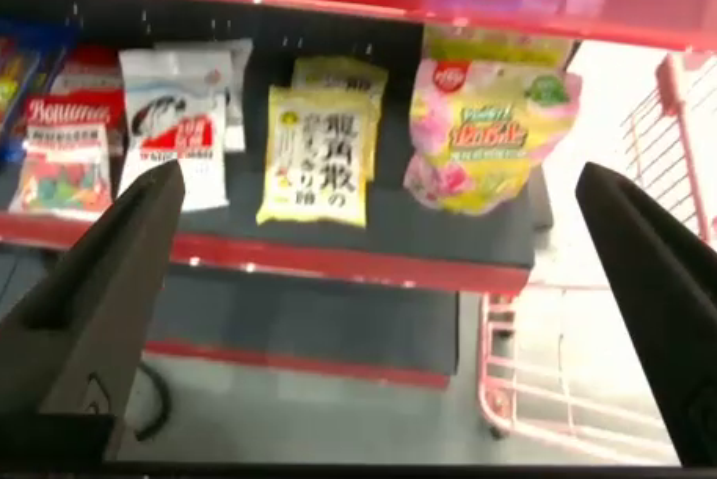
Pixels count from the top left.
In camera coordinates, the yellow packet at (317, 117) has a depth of 66.3 cm.
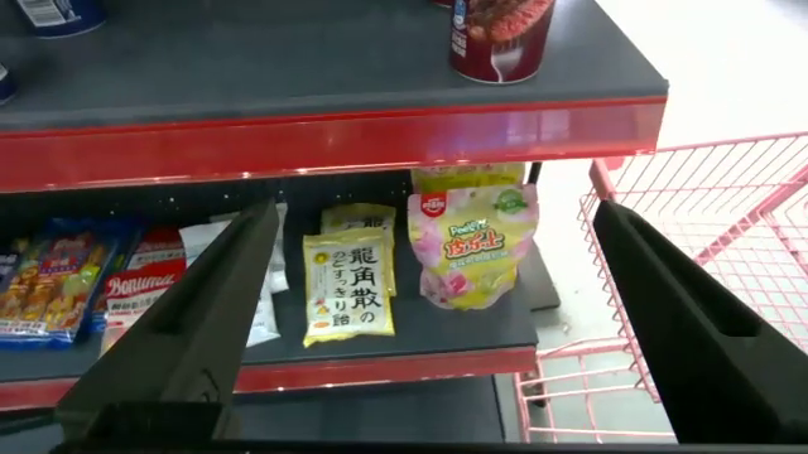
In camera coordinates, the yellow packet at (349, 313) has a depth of 61.7 cm.
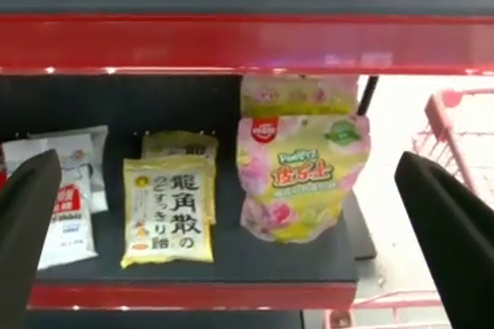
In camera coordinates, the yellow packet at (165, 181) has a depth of 69.4 cm.
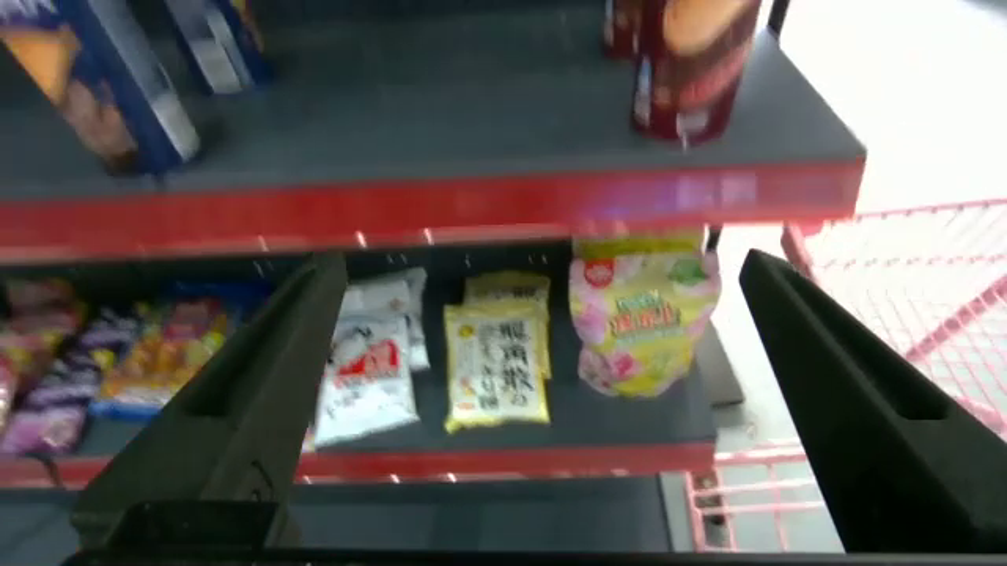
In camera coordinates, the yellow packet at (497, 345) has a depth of 71.9 cm.
